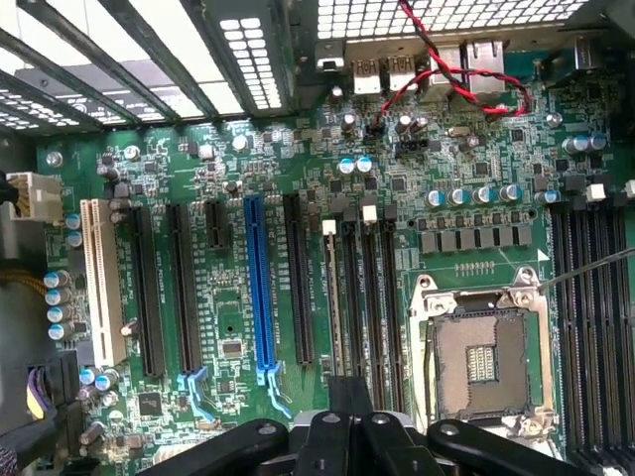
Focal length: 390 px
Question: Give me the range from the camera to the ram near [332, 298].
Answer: About 21.0 centimetres

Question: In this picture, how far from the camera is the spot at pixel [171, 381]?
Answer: About 21.3 centimetres

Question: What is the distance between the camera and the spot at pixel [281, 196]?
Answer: About 21.2 centimetres

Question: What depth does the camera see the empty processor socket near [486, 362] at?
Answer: About 21.3 centimetres

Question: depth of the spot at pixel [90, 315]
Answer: About 21.1 centimetres

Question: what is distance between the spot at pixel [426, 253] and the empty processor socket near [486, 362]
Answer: About 6.9 centimetres

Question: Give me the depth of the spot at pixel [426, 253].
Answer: About 21.2 centimetres

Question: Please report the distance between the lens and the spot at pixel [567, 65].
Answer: About 19.2 centimetres

